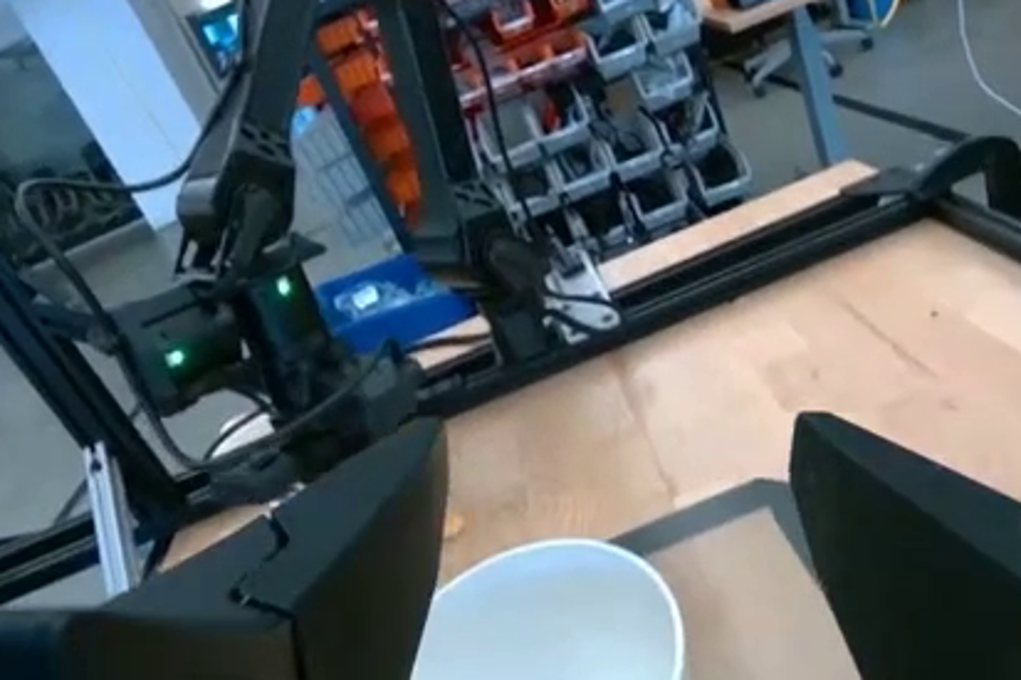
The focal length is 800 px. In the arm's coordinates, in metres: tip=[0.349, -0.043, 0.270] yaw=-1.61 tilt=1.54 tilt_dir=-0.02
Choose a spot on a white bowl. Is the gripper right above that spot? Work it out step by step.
White bowl: pixel (550, 661)
Where the gripper would land: below the picture
Gap right in the picture ≈ -0.106 m
Gap up in the picture ≈ 0.216 m
Picture right, in the arm's axes = (cos(yaw), sin(yaw)) = (cos(-1.61), sin(-1.61)) = (-0.039, -0.999)
Picture up, in the arm's axes = (-sin(yaw), cos(yaw)) = (0.999, -0.039)
Move = gap right * picture right + gap up * picture up = -0.106 * (-0.039, -0.999) + 0.216 * (0.999, -0.039) = (0.220, 0.097) m
New position = tip + move = (0.349, -0.043) + (0.220, 0.097) = (0.569, 0.054) m
Distance to move = sqrt(0.220^2 + 0.097^2) = 0.240 m
Lined up (within 0.02 m)? 0.240 >= 0.02, so no
